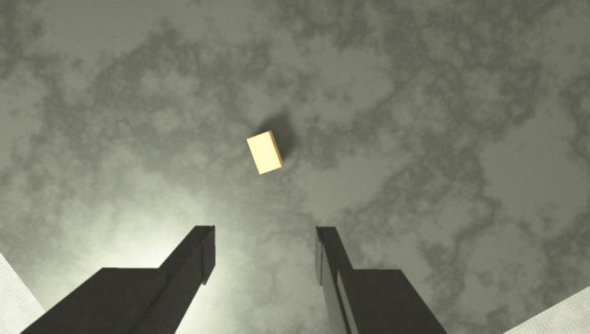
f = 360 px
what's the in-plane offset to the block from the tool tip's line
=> left: 13mm; up: 22mm
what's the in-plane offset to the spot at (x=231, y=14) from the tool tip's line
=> left: 46mm; up: 154mm
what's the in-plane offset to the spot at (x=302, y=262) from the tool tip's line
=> right: 24mm; down: 99mm
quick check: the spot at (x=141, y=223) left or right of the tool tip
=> left
